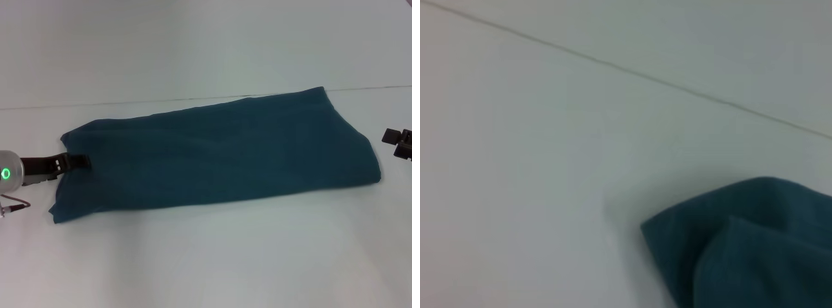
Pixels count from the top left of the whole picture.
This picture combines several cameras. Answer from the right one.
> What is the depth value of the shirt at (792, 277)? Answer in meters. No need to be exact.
Roughly 0.24 meters from the viewpoint.
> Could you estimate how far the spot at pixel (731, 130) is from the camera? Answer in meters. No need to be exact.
Roughly 0.30 meters from the viewpoint.
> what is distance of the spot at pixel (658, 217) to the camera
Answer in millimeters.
Somewhere near 243 millimeters.
